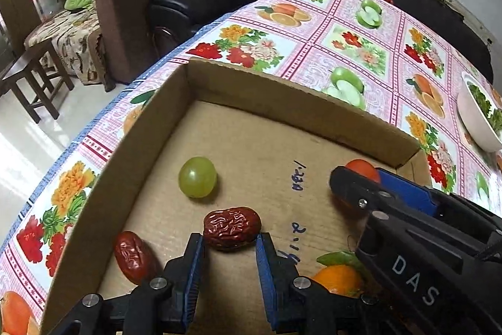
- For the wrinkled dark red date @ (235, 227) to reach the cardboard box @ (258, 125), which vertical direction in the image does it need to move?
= up
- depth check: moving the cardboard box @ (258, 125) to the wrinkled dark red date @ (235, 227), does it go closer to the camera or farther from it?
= closer
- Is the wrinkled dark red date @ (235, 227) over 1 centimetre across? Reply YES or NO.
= YES
